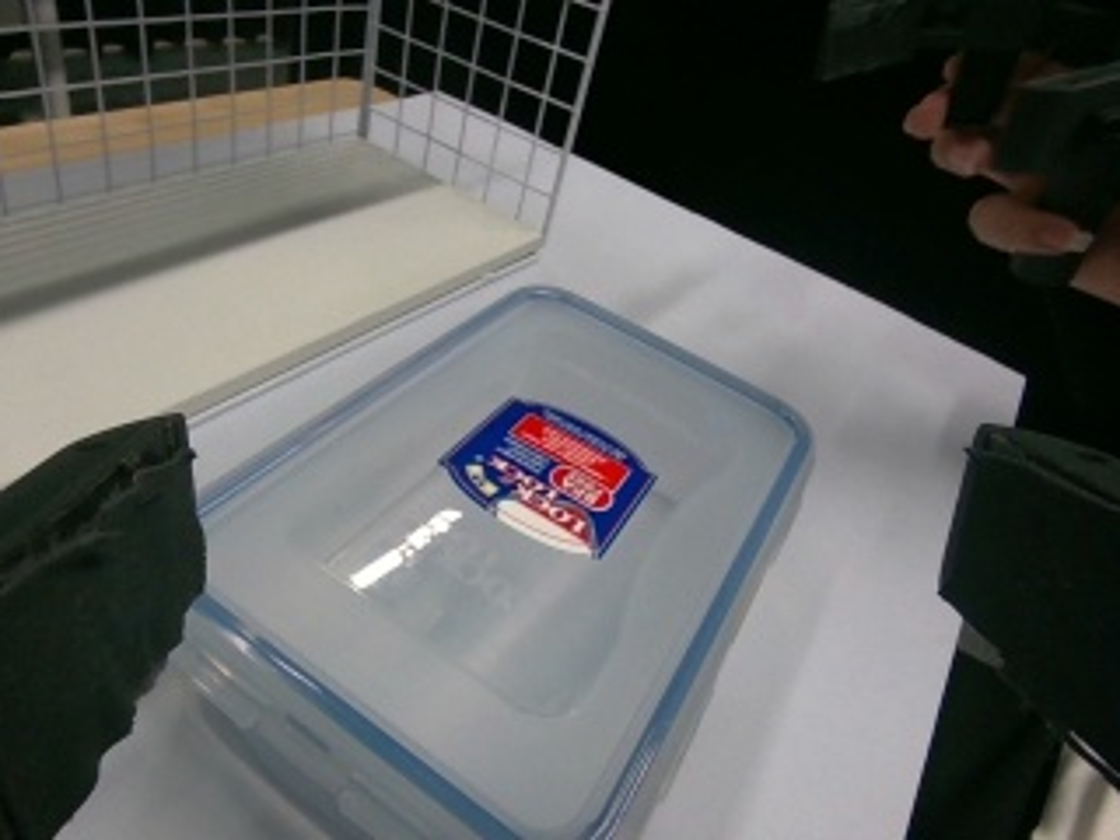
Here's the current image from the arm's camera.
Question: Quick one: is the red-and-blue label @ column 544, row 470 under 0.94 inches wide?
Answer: No.

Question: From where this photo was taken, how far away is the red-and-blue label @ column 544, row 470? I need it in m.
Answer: 0.219

